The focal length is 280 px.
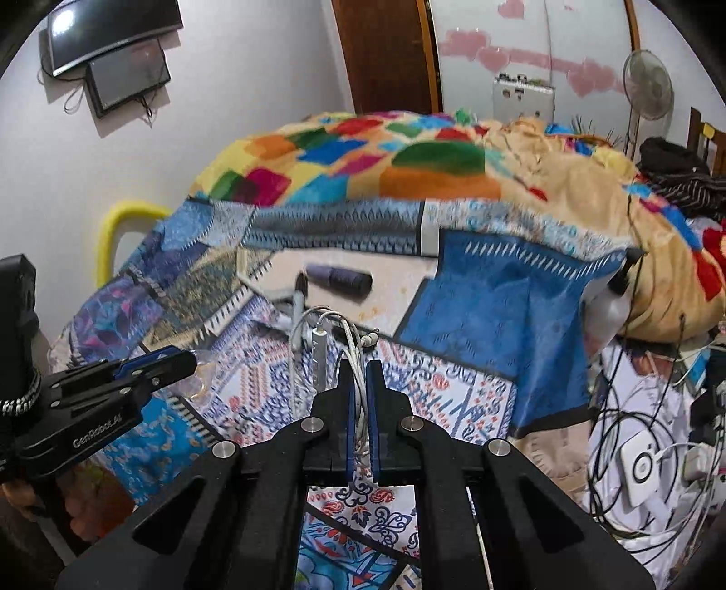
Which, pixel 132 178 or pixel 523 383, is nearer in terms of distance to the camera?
pixel 523 383

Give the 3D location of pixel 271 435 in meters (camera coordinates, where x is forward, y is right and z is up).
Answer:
(0.221, -0.074, -0.120)

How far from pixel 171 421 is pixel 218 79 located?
1709 millimetres

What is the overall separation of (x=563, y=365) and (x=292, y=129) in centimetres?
91.0

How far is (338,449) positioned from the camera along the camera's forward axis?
7.0 cm

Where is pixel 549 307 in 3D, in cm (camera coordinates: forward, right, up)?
(27.5, 23.3, -0.8)

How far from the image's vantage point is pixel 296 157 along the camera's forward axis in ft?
2.08

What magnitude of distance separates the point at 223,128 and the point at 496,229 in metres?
1.58

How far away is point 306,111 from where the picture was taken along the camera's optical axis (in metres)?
1.84

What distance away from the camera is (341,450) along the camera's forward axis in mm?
69

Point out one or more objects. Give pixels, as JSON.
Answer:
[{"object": "white earphone cable", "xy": [317, 344]}]

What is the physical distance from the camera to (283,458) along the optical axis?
0.06 metres

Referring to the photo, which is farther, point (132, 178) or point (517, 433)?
point (132, 178)

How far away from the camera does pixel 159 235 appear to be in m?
0.58

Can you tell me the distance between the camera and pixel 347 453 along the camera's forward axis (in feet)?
0.22

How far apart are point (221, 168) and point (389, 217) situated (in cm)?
54.4

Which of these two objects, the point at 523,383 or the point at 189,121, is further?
the point at 189,121

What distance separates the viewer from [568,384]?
0.17 meters
